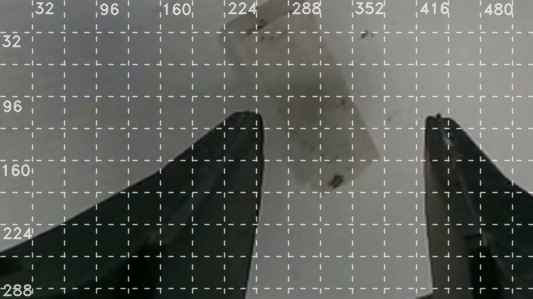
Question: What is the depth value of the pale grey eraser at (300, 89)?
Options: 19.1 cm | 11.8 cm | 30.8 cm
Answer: 19.1 cm

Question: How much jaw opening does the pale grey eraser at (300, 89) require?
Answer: 1.9 cm

